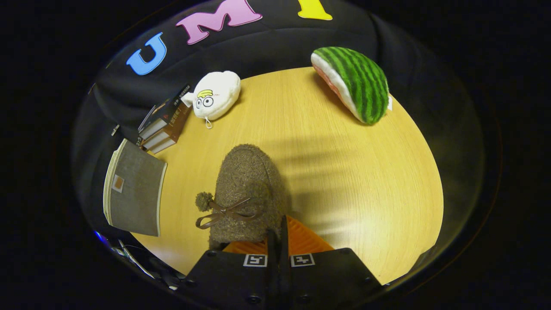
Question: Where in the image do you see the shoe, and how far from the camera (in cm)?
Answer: 247,193, 12.0 cm

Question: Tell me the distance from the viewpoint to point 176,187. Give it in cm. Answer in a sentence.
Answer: Seen from the camera, point 176,187 lies at a depth of 28.3 cm.

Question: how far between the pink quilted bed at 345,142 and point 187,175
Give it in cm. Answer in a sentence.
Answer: I can't spot any pink quilted bed.

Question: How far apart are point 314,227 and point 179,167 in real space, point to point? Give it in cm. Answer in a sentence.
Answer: A straight line from point 314,227 to point 179,167 would be 35.8 cm long.

